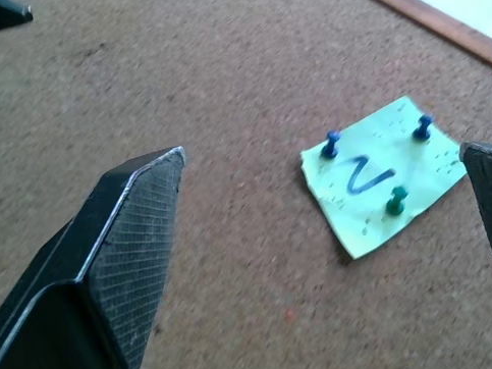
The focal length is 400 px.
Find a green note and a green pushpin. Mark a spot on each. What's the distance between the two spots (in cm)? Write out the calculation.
Green note: at (380, 158), depth ≈ 18.7 cm
Green pushpin: at (394, 206), depth ≈ 16.9 cm
Gap across the image ≈ 1.9 cm
Depth gap = 18.7 - 16.9 = 1.8 cm
Total distance = sqrt(gap across the image^2 + depth gap^2) = sqrt(1.9^2 + 1.8^2) = 2.6 cm
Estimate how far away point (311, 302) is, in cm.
15.1
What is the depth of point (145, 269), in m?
0.075
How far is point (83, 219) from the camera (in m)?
0.066
